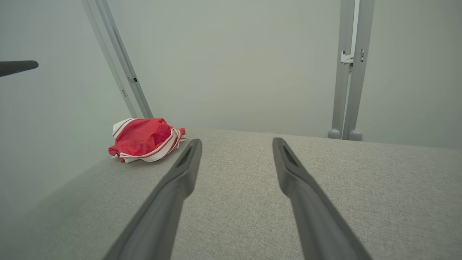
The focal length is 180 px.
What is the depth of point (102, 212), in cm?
29.9
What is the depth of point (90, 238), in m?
0.259
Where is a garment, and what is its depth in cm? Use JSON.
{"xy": [146, 137], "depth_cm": 38.6}
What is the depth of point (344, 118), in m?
0.609
